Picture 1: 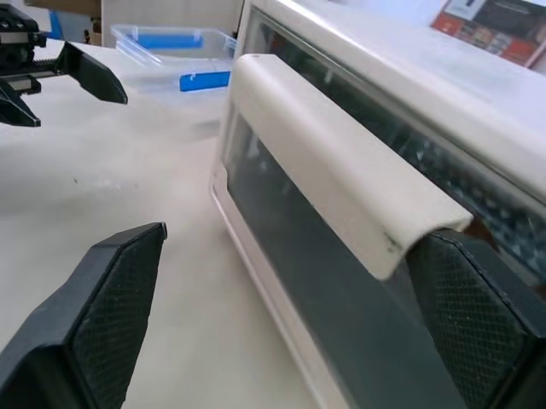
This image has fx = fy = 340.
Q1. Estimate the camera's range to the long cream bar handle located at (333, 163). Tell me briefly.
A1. The depth is 109 mm.

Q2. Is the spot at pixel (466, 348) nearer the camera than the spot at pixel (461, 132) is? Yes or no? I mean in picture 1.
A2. yes

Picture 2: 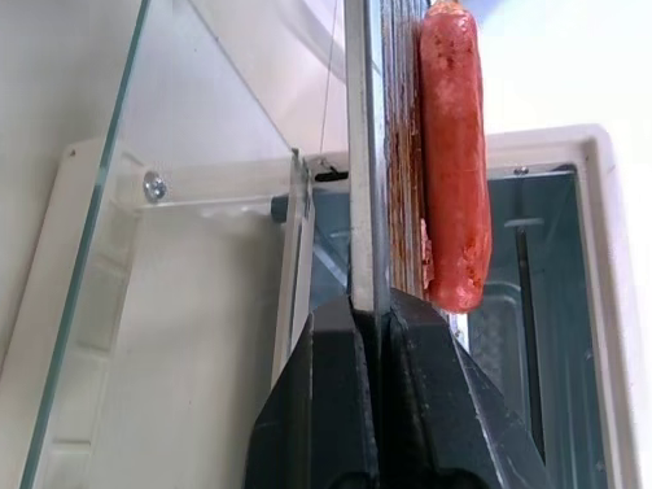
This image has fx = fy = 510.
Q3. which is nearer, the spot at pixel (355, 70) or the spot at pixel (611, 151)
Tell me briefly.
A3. The spot at pixel (355, 70) sits closer.

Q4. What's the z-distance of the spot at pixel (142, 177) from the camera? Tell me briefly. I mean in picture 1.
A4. It's 342 mm away.

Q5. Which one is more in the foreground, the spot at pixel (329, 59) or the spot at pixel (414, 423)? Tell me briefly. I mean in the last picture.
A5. Pretty sure it's the spot at pixel (414, 423).

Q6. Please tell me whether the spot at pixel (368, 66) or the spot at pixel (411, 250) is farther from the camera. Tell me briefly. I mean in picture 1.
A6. Farther: the spot at pixel (368, 66)

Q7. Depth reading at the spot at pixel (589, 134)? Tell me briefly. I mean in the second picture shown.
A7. Roughly 244 mm from the viewpoint.

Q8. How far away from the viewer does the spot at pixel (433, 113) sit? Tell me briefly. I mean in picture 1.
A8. Approximately 116 mm.

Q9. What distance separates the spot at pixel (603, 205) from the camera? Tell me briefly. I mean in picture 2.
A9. I'd estimate 231 mm.

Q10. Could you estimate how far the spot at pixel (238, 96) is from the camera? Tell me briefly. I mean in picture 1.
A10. It's about 164 mm away.

